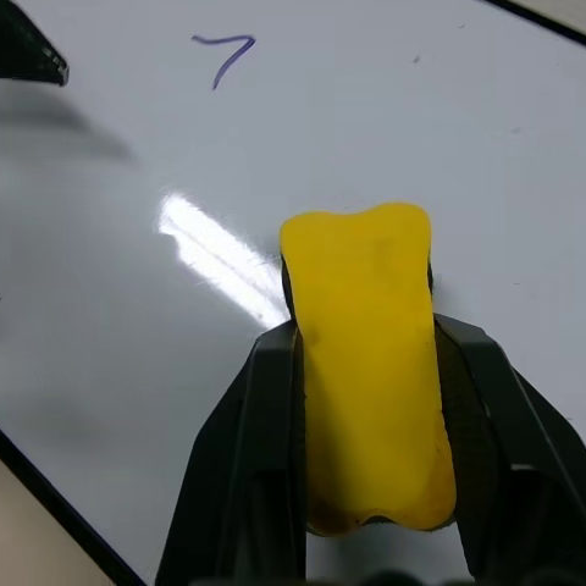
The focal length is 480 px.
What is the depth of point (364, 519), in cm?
8.4
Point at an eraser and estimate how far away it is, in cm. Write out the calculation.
Pixel: (366, 355)
Edge pixels: (353, 214), (383, 519)
Size in pixels = sqrt((383 - 353)^2 + (519 - 214)^2) = 306 px
Physical size: about 6.2 cm
Depth = focal length * physical size / size in pixels = 480 * 6.2 / 306 = 9.7 cm
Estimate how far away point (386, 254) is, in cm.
10.3
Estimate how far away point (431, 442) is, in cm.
8.6
